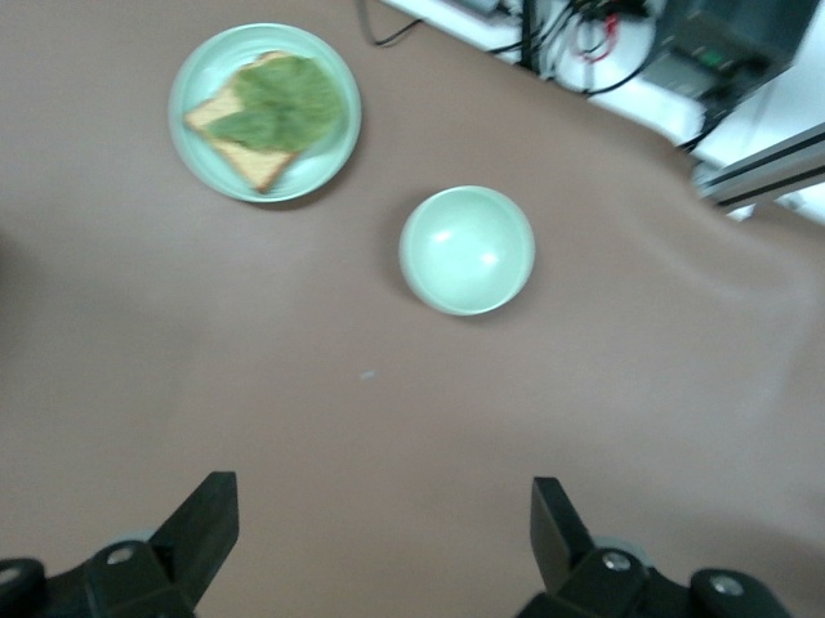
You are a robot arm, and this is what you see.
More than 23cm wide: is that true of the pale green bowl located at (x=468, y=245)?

Nope.

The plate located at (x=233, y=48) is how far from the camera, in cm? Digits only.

55.6

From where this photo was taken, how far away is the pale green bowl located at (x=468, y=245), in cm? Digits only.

56.5

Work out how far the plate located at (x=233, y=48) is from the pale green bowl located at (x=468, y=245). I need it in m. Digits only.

0.344

